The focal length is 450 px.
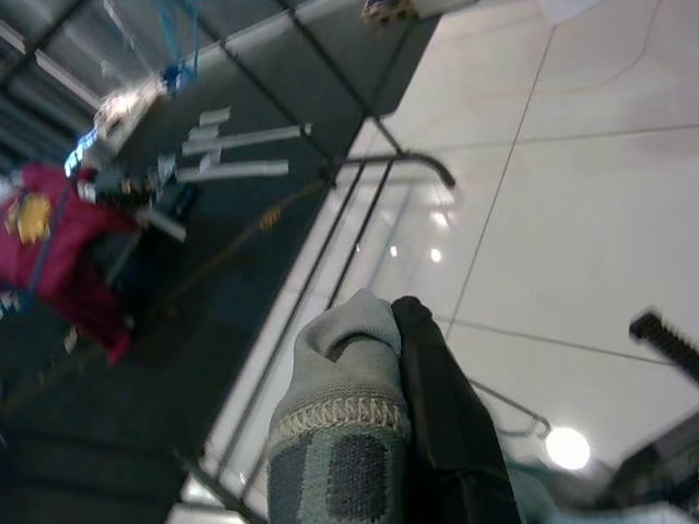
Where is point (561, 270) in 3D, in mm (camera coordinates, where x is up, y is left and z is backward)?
(-21, -448, -944)

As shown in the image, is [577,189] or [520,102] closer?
[577,189]

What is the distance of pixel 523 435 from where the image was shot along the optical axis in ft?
2.714

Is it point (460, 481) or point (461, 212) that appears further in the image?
point (461, 212)

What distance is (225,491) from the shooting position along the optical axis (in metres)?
0.989

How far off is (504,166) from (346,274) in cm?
52.0

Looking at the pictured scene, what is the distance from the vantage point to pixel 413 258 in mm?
1167

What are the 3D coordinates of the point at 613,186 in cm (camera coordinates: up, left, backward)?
(16.5, -57.8, -97.5)

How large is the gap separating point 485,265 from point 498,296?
8.8 cm

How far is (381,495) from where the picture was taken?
0.198 ft

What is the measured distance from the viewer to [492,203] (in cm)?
112.2

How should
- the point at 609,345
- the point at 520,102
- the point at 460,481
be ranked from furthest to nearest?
1. the point at 520,102
2. the point at 609,345
3. the point at 460,481

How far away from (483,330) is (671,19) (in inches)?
36.65

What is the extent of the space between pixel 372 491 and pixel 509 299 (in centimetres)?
97.5

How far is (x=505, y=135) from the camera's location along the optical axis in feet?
3.967

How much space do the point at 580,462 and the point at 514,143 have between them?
30.99 inches

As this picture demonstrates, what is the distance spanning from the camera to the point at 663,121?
988mm

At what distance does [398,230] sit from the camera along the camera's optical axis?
124.3 cm

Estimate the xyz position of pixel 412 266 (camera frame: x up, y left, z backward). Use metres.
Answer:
(-0.017, -0.153, -1.155)

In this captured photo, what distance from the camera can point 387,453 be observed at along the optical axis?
63mm

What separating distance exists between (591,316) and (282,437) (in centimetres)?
93.9

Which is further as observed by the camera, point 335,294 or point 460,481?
point 335,294

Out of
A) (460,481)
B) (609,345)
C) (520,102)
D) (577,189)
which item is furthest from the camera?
(520,102)
